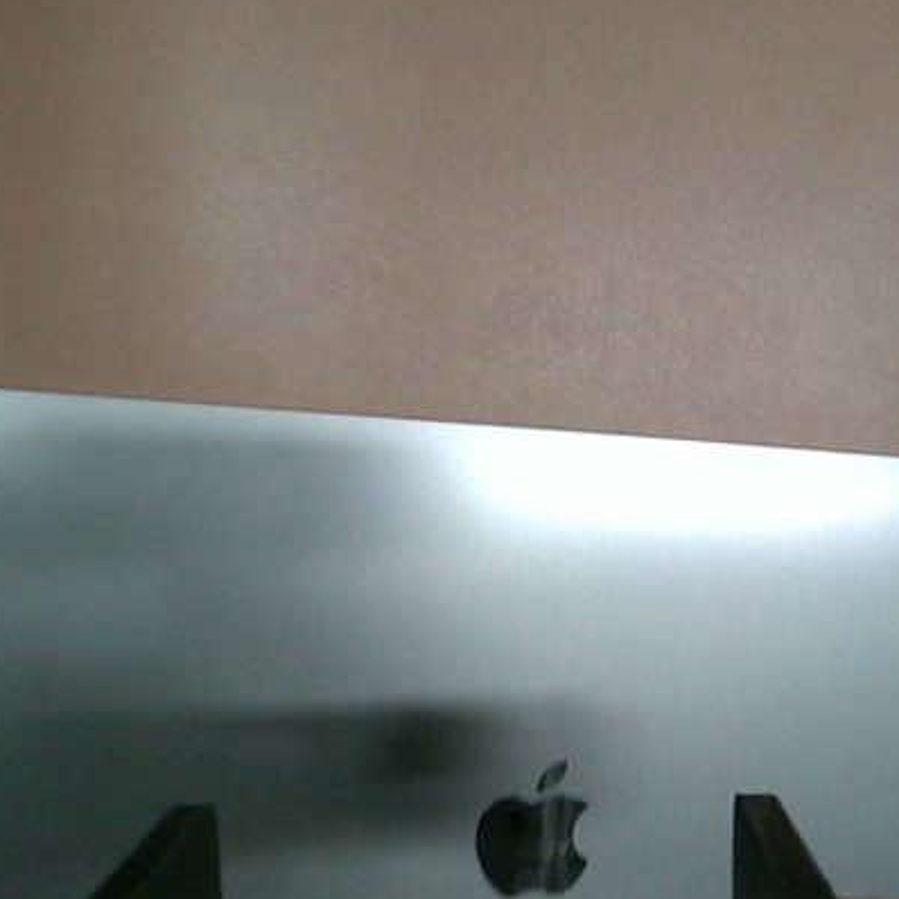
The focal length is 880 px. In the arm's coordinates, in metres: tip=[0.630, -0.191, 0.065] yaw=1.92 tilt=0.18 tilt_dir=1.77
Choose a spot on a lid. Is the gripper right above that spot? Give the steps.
Lid: pixel (473, 895)
Where the gripper would land: (453, 700)
Gap right in the picture ≈ 0.004 m
Gap up in the picture ≈ -0.055 m
Picture right, in the arm's axes = (cos(yaw), sin(yaw)) = (cos(1.92), sin(1.92)) = (-0.342, 0.940)
Picture up, in the arm's axes = (-sin(yaw), cos(yaw)) = (-0.940, -0.342)
Move = gap right * picture right + gap up * picture up = 0.004 * (-0.342, 0.940) + (-0.055) * (-0.940, -0.342) = (0.050, 0.023) m
New position = tip + move = (0.630, -0.191) + (0.050, 0.023) = (0.680, -0.168) m
Length of the move = sqrt(0.050^2 + 0.023^2) = 0.055 m
Lined up (within 0.02 m)? 0.055 >= 0.02, so no
